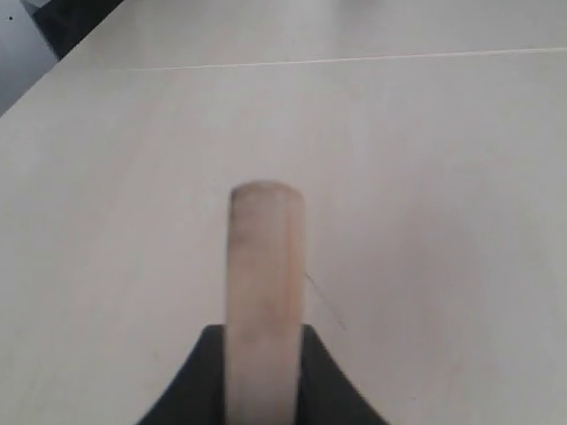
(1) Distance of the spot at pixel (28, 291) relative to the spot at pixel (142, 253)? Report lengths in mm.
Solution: 79 mm.
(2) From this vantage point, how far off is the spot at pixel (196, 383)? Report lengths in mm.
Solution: 95 mm.
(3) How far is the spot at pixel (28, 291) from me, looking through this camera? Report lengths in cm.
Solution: 38.5 cm.
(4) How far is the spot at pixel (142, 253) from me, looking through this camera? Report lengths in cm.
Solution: 40.8 cm.
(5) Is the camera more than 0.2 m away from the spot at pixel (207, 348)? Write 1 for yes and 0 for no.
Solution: 0
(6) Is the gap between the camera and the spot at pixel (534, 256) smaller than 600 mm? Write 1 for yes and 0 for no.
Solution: 1
